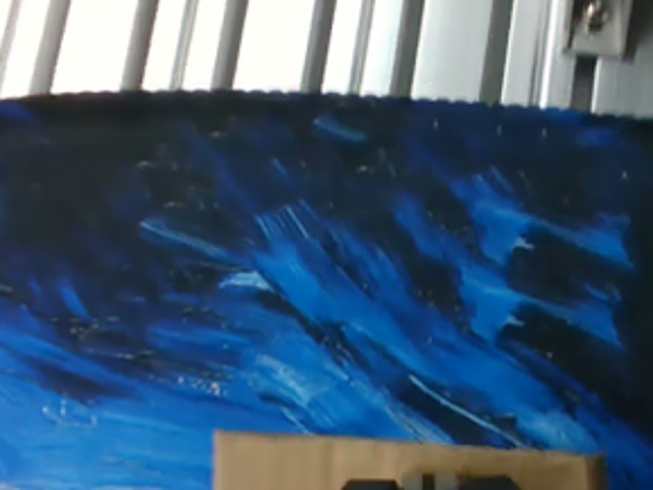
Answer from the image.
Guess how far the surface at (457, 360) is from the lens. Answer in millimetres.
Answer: 405 millimetres
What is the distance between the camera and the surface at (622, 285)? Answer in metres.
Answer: 0.402 metres
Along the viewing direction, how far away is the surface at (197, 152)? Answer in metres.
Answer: 0.439 metres
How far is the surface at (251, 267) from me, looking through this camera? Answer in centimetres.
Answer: 42.7 centimetres
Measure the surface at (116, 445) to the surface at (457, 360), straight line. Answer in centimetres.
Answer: 14.0 centimetres
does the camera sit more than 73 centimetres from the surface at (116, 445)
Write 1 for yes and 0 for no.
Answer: 0
